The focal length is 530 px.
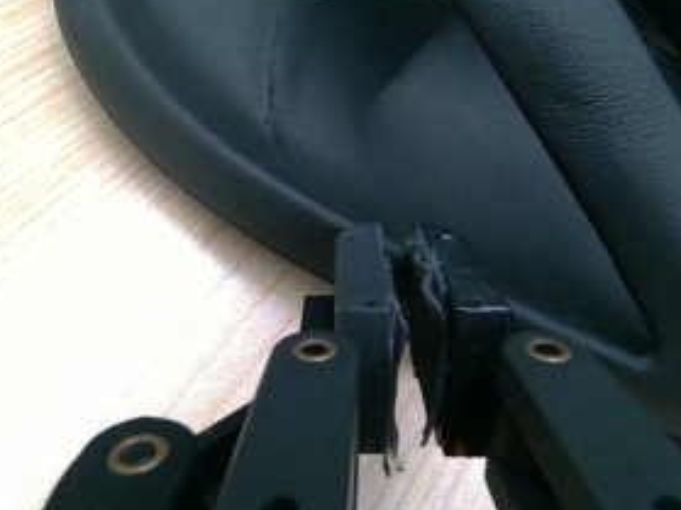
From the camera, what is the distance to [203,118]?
11.4 cm

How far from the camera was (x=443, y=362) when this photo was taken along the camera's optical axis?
3.13 inches

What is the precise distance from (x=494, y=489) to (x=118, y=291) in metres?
0.083

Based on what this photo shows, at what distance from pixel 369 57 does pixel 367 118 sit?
1.8 centimetres

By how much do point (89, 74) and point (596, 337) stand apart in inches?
4.96

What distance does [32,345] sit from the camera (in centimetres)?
10.5

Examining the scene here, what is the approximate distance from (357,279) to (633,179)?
5.8cm

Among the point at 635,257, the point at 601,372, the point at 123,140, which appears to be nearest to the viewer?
the point at 601,372

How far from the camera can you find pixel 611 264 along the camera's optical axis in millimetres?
113

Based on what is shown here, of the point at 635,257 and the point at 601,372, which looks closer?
the point at 601,372

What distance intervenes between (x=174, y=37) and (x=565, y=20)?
0.267 ft

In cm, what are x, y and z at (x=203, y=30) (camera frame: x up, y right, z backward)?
(5.2, -3.1, -12.2)

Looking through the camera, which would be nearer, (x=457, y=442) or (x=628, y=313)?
(x=457, y=442)

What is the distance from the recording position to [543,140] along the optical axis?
104 mm

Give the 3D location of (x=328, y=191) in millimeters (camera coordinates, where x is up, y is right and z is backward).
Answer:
(14, -3, -116)

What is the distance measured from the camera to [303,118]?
0.122m

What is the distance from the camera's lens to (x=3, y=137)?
0.118m

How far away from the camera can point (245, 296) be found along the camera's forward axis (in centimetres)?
12.0

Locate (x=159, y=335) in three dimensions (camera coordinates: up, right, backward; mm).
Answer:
(-17, -38, -112)

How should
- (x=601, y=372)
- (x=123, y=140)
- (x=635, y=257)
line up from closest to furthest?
(x=601, y=372) → (x=635, y=257) → (x=123, y=140)

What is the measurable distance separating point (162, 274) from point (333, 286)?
3.9 cm

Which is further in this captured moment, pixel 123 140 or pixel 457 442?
pixel 123 140

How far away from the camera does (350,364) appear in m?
0.069
